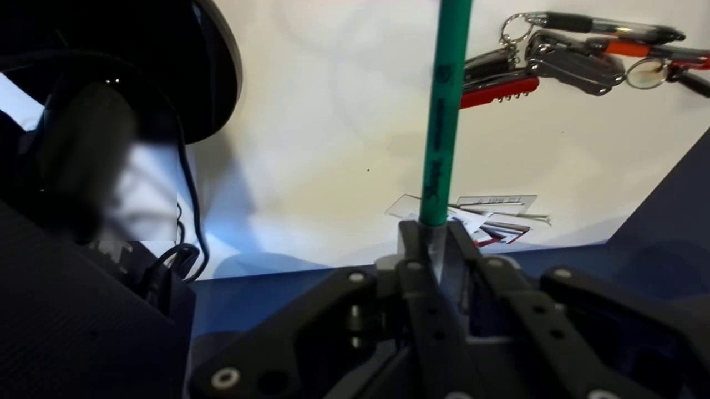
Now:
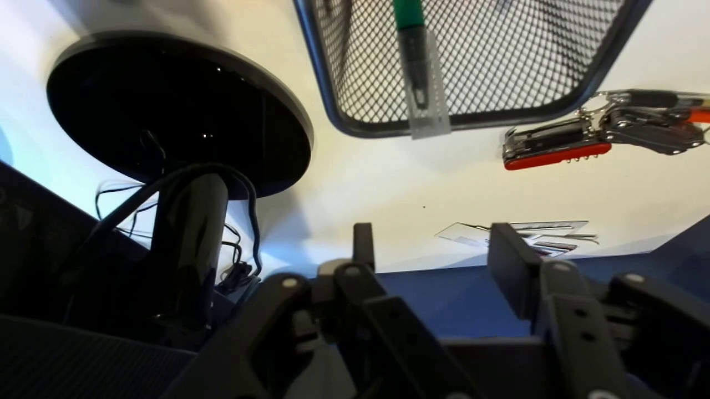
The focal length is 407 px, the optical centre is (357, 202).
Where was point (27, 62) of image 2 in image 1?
out of view
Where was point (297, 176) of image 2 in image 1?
[229, 112]
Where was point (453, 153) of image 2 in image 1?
[387, 93]
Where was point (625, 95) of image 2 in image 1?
[542, 16]
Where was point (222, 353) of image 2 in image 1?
on the gripper
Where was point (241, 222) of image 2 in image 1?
[178, 185]
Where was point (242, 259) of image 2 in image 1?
[186, 242]
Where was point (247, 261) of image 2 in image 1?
[193, 245]
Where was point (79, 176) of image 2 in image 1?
out of view
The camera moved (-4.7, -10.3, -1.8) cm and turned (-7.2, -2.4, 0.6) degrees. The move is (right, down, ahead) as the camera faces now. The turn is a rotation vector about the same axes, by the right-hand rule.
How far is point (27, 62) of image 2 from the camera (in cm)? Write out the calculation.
Same point in image 1: out of view, so can't triangulate
Depth by eye: about 26.7 cm
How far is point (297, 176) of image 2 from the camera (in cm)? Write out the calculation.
Same point in image 1: (229, 112)
Lens distortion: small
Corrected for the turn = (229, 112) rotated by (7.2, 2.4, -0.6) degrees = (242, 59)
Disparity in y = 59 - 176 = -117 px
Pixels from centre = 59 - 202 = -143 px
Depth = (focal length * move down - pixels from centre * move ahead) / disparity = (407 * (-10.3) - (-143) * (-1.8)) / (-117) = (-4192.1 - 257.4) / (-117) = -4449.5 / (-117) = 38.0 cm
